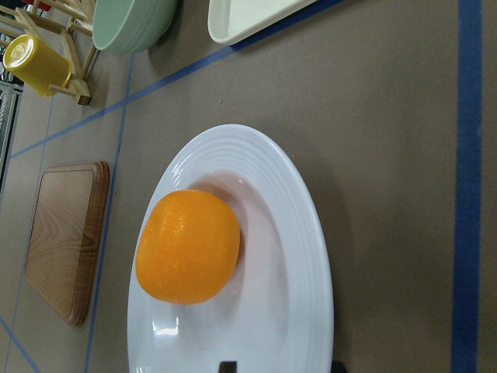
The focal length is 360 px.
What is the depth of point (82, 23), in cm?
56.0
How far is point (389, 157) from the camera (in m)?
0.189
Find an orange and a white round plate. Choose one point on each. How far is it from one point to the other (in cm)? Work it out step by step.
Orange: at (187, 256), depth: about 21.6 cm
White round plate: at (268, 322), depth: about 21.5 cm
Offset in the image plane: about 6.3 cm
Depth offset = 21.6 - 21.5 = 0.1 cm
Distance = sqrt(offset in the image plane^2 + depth offset^2) = sqrt(6.3^2 + 0.1^2) = 6.3 cm
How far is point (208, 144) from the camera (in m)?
0.251
